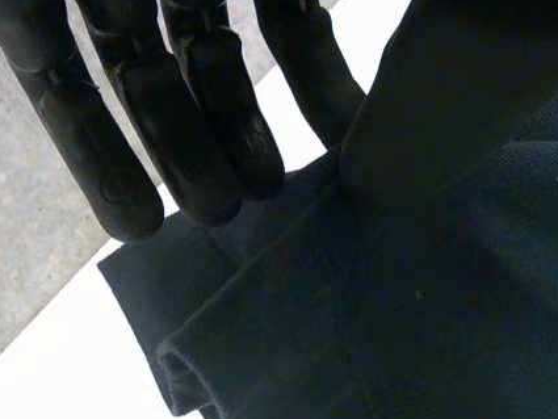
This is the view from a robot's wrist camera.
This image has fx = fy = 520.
Pixel x=294, y=167 sits 47.0 centimetres from the camera.
Pixel x=74, y=256 lies at roughly 63.7 centimetres from the camera.
Measured point to point, pixel x=25, y=409 and pixel x=74, y=256 are 23.0 centimetres apart.
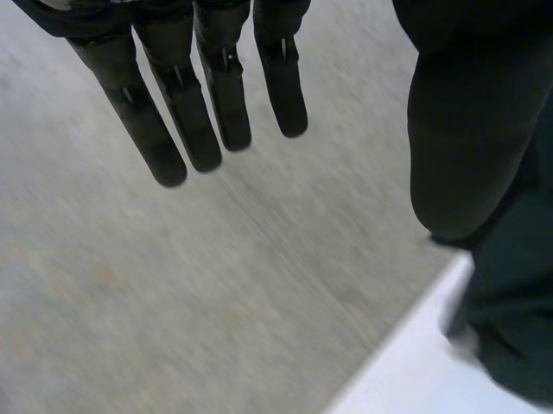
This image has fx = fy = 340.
Pixel x=386, y=166 sits 67.8 centimetres from the camera.
Pixel x=375, y=117 lies at roughly 69.7 centimetres from the camera.
Measured point to point, pixel x=375, y=117 and pixel x=62, y=158 are 58.4 centimetres apart.
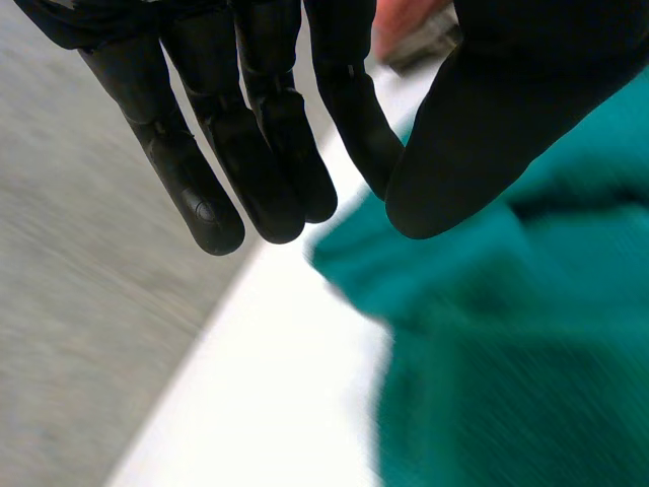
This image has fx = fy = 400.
Pixel x=153, y=437 sits 51.5 centimetres from the camera.
Pixel x=84, y=296 lies at roughly 55.3 centimetres from the camera.
Measured point to point, pixel x=84, y=296 and pixel x=53, y=237 are 9.1 centimetres apart.
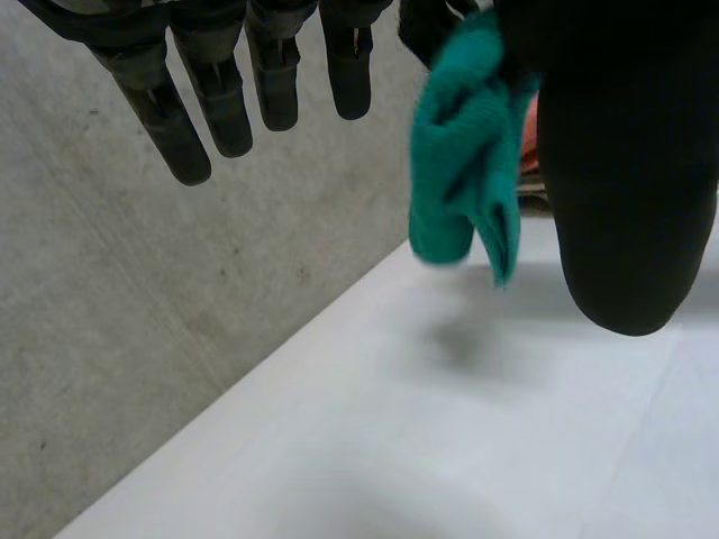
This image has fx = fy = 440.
Pixel x=399, y=393 sits 43.2 centimetres from the camera.
Pixel x=263, y=297 lies at roughly 71.2 centimetres from the camera.
Measured point to point, pixel x=399, y=393 and pixel x=263, y=297 are 35.0 centimetres apart.
